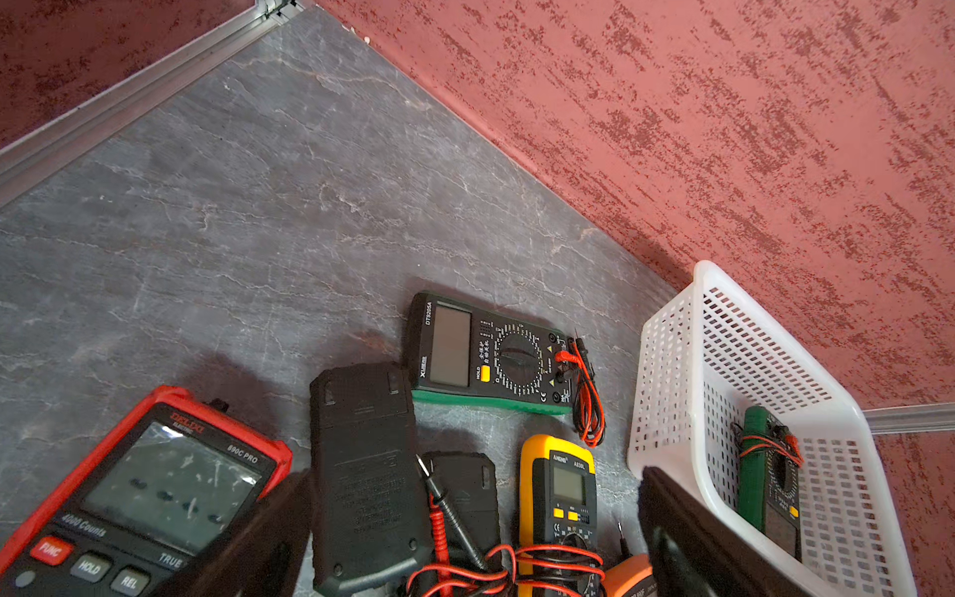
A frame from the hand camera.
How far does the green-edged multimeter at (479, 355) lie from the point of view of this shot?
1. 43.1cm
2. 19.9cm
3. 29.3cm
3.

Looking at the green-edged multimeter at (479, 355), how wide is it?
1. 7.9cm
2. 13.5cm
3. 4.6cm
4. 2.7cm
1.

Could you work out the distance between the green-edged multimeter at (479, 355) and the white basket at (721, 359)?
1. 38.8cm
2. 75.1cm
1.

